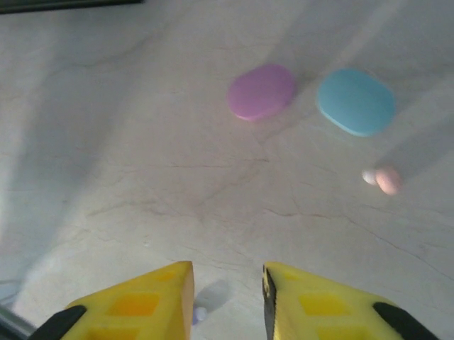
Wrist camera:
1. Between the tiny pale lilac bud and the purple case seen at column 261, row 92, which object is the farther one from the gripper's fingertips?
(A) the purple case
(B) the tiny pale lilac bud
B
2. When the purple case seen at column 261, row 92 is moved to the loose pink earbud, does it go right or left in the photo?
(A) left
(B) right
B
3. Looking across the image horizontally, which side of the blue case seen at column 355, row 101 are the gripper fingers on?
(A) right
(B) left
B
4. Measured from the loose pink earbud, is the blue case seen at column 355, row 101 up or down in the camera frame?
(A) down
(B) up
B
